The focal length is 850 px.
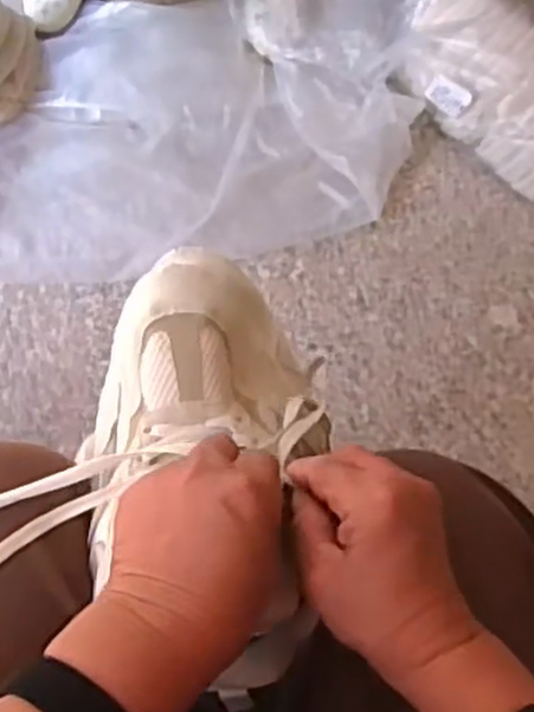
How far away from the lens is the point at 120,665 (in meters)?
0.342

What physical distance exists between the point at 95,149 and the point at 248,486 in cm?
81.7

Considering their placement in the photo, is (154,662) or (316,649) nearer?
(154,662)

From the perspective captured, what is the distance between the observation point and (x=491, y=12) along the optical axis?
105.9cm

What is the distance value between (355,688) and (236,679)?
6.4 centimetres

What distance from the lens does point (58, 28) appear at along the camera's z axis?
3.798 ft

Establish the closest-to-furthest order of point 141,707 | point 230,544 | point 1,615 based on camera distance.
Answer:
1. point 141,707
2. point 230,544
3. point 1,615

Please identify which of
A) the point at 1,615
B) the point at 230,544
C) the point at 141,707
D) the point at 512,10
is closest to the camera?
the point at 141,707

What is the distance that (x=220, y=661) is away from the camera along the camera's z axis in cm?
36.4

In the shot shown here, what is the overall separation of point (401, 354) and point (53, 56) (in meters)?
0.612

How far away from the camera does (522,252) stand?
1086mm

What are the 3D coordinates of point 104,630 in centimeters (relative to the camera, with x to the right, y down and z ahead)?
(-6.8, 11.4, 35.3)

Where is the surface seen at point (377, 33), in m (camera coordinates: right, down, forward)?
(0.141, -0.424, 1.129)

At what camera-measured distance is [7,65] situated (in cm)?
105.7

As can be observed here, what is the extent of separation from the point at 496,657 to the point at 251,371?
0.617 ft

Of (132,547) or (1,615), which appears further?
(1,615)

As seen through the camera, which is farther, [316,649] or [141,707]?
[316,649]

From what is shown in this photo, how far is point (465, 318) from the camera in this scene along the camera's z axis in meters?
1.032

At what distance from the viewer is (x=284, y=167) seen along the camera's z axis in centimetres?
110.2

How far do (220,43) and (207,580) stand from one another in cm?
94.4

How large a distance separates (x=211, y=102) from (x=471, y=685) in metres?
0.916

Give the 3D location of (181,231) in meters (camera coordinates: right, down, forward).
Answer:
(-0.107, -0.155, 1.046)

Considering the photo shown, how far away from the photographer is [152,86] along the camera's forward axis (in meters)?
1.115
